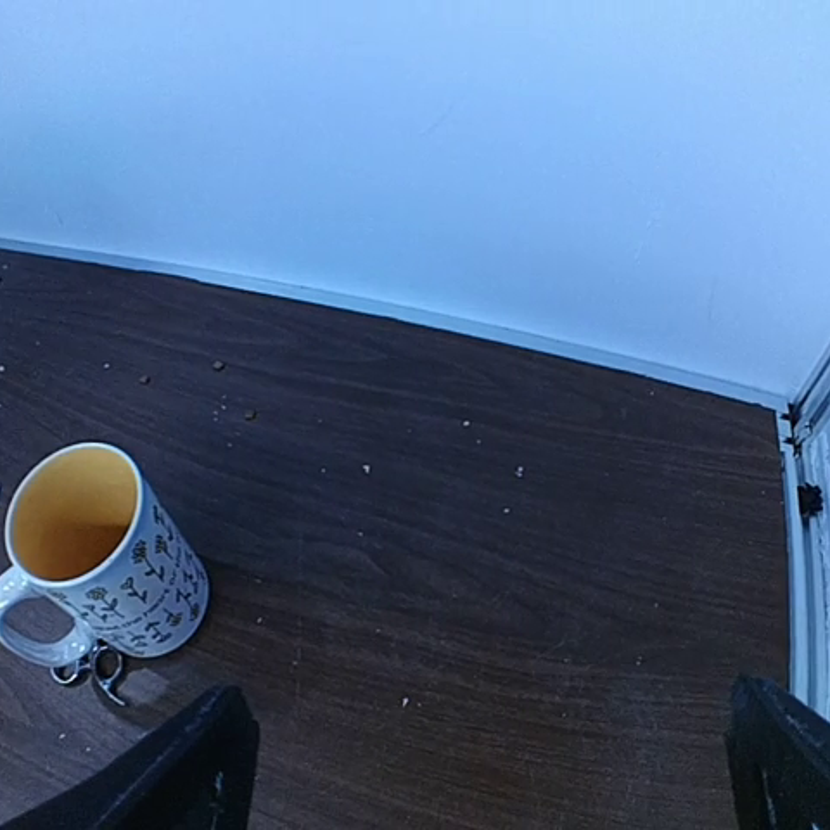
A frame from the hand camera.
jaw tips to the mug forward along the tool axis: 177 millimeters
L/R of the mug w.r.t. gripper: left
